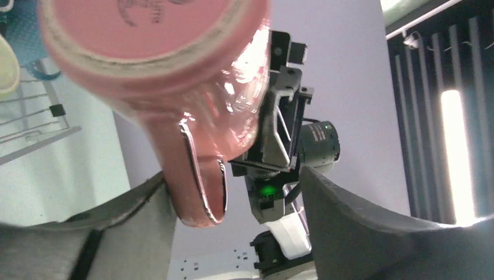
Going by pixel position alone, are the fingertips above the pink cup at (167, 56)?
No
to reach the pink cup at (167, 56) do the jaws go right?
No
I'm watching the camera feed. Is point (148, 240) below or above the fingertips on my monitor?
Below
